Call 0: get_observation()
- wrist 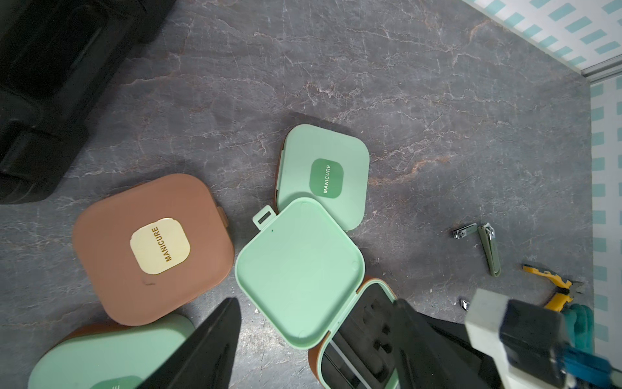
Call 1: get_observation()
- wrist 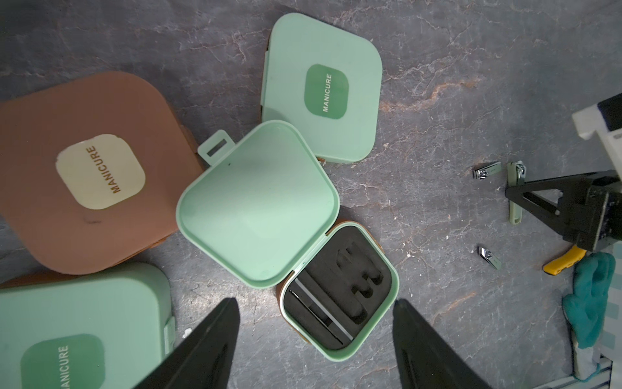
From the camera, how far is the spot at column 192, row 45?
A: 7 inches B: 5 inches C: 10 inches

A

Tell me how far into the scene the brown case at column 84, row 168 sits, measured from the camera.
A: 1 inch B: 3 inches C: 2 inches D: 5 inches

D

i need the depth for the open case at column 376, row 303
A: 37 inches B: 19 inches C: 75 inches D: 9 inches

D

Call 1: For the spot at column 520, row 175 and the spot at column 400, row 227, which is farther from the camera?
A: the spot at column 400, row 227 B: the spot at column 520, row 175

B

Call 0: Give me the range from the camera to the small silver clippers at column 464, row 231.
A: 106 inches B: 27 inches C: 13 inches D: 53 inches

C

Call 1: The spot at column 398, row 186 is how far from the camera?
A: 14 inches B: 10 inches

B

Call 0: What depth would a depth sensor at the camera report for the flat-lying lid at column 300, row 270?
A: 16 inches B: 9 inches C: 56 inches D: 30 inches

B

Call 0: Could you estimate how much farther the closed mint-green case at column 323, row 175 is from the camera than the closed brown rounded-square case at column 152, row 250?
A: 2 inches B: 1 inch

A

